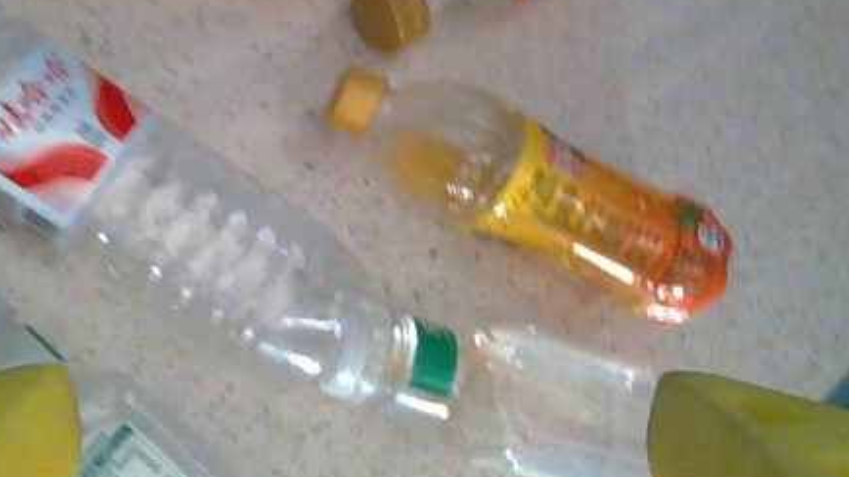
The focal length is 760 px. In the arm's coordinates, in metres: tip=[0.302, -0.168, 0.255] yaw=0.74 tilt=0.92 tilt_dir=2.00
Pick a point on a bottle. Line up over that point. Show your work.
Bottle: at (456, 149)
Where the gripper would land: (153, 423)
Gap right in the image: about 0.126 m
Gap up in the image: about 0.120 m
Image right, in the arm's axes = (cos(yaw), sin(yaw)) = (cos(0.74), sin(0.74)) = (0.738, 0.674)
Image up, in the arm's axes = (-sin(yaw), cos(yaw)) = (-0.674, 0.738)
Move = gap right * image right + gap up * image up = 0.126 * (0.738, 0.674) + 0.120 * (-0.674, 0.738) = (0.012, 0.173) m
Target = tip + move = (0.302, -0.168) + (0.012, 0.173) = (0.314, 0.005) m
Distance to move = sqrt(0.012^2 + 0.173^2) = 0.173 m
Lined up before the move (within 0.02 m)? 0.173 >= 0.02, so no
